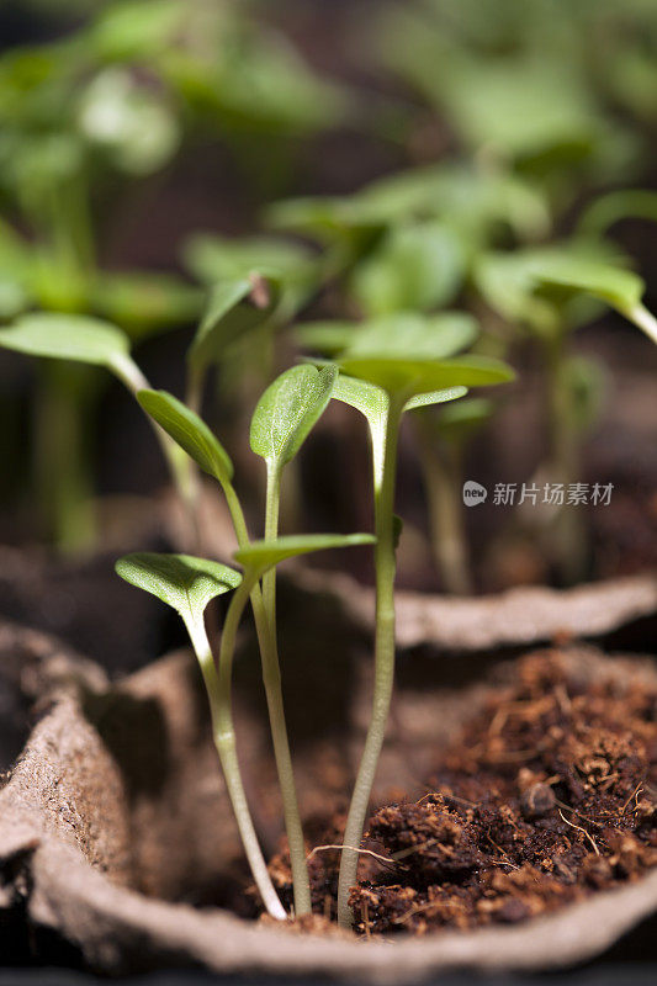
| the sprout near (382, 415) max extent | 5.2 centimeters |
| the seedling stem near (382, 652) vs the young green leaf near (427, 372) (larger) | the seedling stem |
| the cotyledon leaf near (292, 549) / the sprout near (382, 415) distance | 2.1 centimeters |
